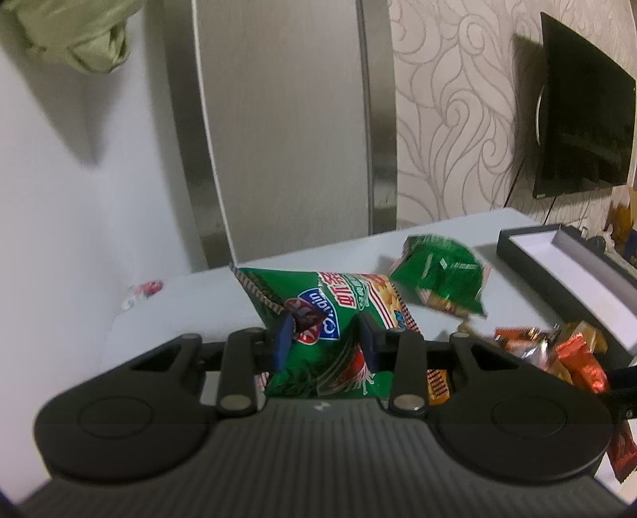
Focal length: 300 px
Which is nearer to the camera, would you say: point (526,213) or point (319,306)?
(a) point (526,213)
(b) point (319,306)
b

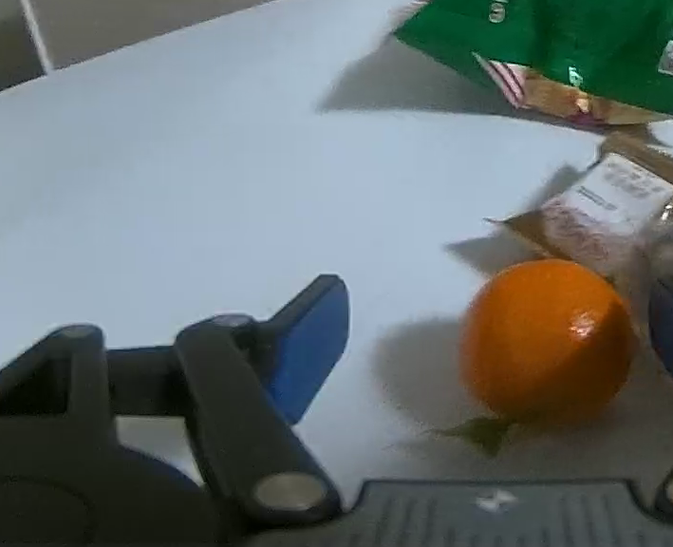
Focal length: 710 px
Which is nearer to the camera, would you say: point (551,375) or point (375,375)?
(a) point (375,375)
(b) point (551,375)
b

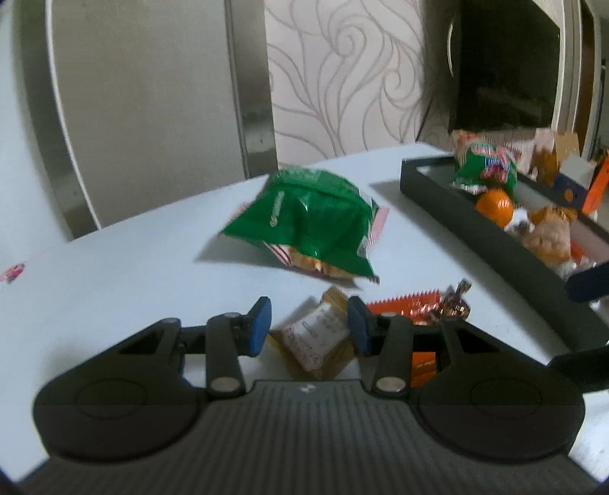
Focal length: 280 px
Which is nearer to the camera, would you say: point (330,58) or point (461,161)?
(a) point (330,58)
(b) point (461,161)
b

